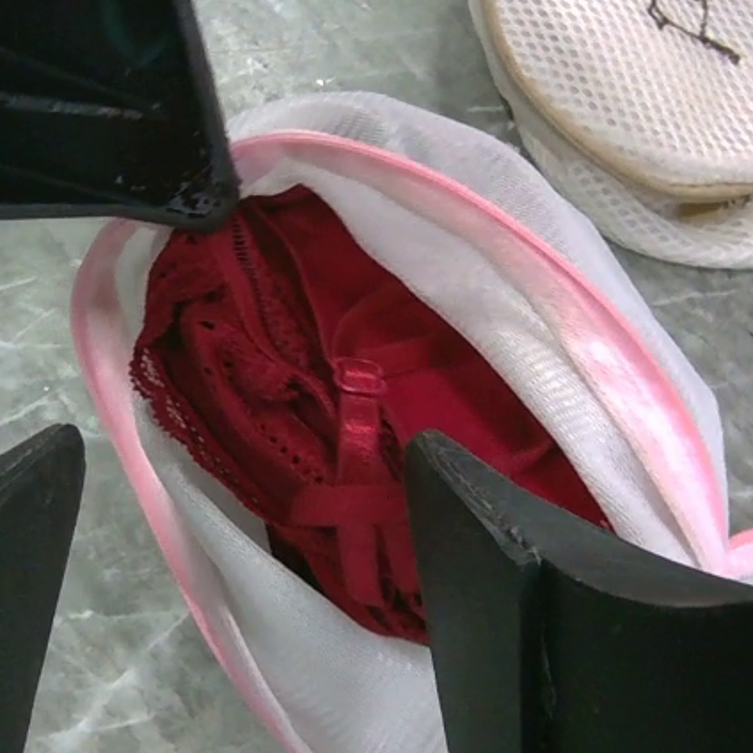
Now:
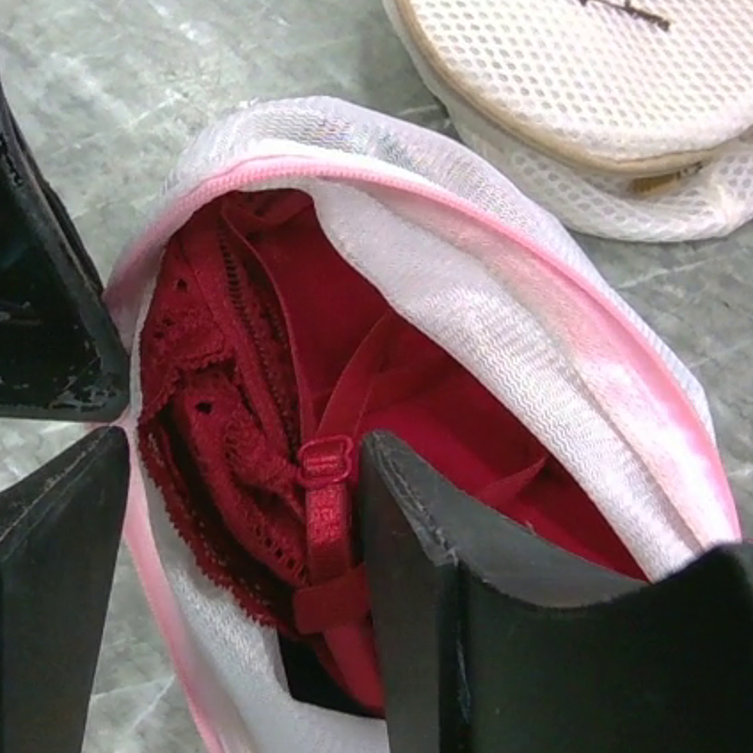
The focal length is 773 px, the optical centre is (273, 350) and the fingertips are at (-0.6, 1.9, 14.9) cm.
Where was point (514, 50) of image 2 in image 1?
[587, 65]
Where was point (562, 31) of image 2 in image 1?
[635, 51]
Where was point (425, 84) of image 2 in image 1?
[496, 85]
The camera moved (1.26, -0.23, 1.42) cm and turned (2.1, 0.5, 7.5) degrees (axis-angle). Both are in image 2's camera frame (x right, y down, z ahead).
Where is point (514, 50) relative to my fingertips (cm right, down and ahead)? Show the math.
Same point in image 1: (587, 65)
Lens distortion: small
Without the rotation = (587, 65) rotated by (-2.1, -0.5, -7.5) degrees = (538, 60)
Shift in x = 538 - 514 = 24 px
Pixels from centre = 538 - 273 = 265 px
Depth = (focal length × move right - pixels from centre × move ahead) / shift = (773 × 1.26 - 265 × 1.42) / 24 = (973.98 - 376.3) / 24 = 597.68 / 24 = 24.9 cm
Right of the camera = (x - centre x) × depth / focal length = (514 - 273) × 24.9 / 773 = 7.8 cm
Down from the camera = (y - centre y) × depth / focal length = (50 - 350) × 24.9 / 773 = -9.7 cm
From the fingertips = (right, down, depth) - fingertips = (7.8, -9.7, 24.9) - (-0.6, 1.9, 14.9) = (8.4, -11.6, 10.0) cm
Between the fingers? no
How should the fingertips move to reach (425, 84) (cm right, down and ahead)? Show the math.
Same point in image 1: (496, 85)
Lens distortion: small
Without the rotation = (496, 85) rotated by (-2.1, -0.5, -7.5) degrees = (452, 91)
Shift in x = 452 - 425 = 27 px
Pixels from centre = 452 - 273 = 179 px
Depth = (focal length × move right - pixels from centre × move ahead) / shift = (773 × 1.26 - 179 × 1.42) / 27 = (973.98 - 254.18) / 27 = 719.8 / 27 = 26.7 cm
Right of the camera = (x - centre x) × depth / focal length = (425 - 273) × 26.7 / 773 = 5.3 cm
Down from the camera = (y - centre y) × depth / focal length = (84 - 350) × 26.7 / 773 = -9.2 cm
From the fingertips = (right, down, depth) - fingertips = (5.3, -9.2, 26.7) - (-0.6, 1.9, 14.9) = (5.9, -11.1, 11.8) cm
Between the fingers? no
